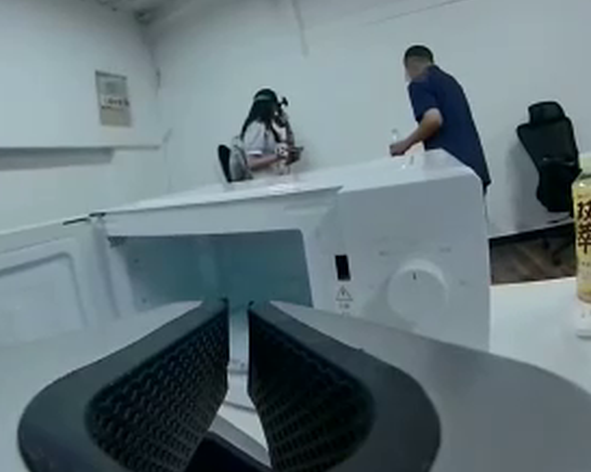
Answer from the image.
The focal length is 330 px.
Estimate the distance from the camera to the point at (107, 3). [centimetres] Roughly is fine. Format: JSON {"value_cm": 226}
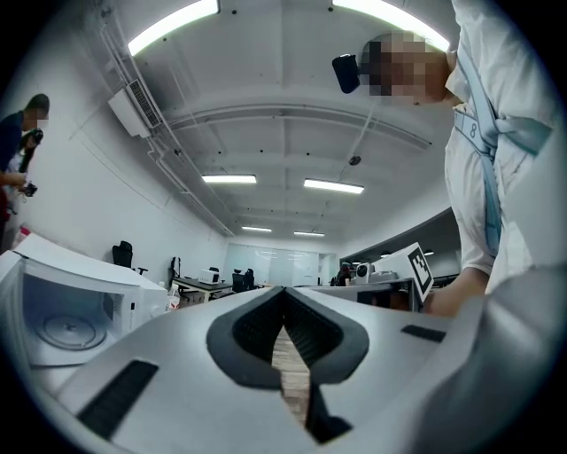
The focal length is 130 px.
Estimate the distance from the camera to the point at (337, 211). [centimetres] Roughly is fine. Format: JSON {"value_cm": 471}
